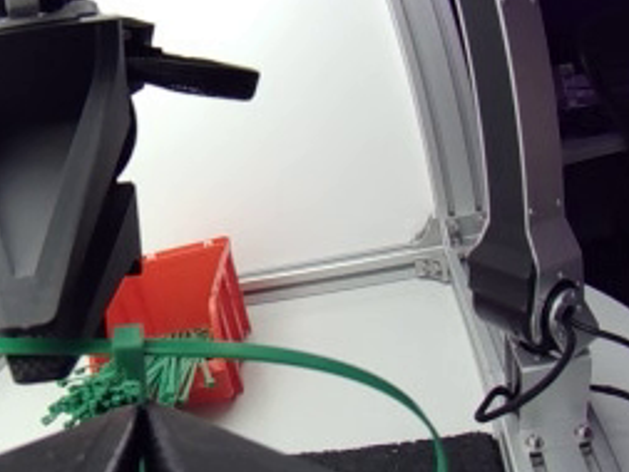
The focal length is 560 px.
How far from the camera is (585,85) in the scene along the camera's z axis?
1660mm

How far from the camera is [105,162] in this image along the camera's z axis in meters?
0.114

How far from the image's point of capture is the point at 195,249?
0.711 meters

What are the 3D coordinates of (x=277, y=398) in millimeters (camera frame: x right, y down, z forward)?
(-34, 168, 571)

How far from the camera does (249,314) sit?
789 millimetres

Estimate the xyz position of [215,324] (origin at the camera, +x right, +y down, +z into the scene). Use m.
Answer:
(-0.097, 0.087, 0.547)

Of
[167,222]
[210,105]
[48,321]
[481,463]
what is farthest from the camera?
[167,222]

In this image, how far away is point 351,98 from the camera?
2.465 ft

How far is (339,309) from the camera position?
74.9 centimetres

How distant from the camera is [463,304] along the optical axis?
0.653m

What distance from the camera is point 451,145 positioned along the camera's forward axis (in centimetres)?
72.2

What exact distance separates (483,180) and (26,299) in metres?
0.713

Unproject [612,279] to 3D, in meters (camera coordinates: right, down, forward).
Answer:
(1.142, 0.139, 1.909)

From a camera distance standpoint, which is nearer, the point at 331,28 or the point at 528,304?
the point at 528,304

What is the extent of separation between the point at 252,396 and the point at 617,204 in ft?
6.040

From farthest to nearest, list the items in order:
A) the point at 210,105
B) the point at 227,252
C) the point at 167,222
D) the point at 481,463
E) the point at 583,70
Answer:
1. the point at 583,70
2. the point at 167,222
3. the point at 210,105
4. the point at 227,252
5. the point at 481,463

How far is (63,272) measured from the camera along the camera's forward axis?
90 mm

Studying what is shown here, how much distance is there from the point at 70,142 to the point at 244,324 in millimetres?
624

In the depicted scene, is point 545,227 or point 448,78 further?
point 448,78

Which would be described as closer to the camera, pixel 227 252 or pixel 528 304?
pixel 528 304

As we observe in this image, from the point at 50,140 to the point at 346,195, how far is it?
27.18 inches

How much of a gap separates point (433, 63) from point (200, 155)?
0.351 m

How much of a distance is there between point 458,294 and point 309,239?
24.2 cm
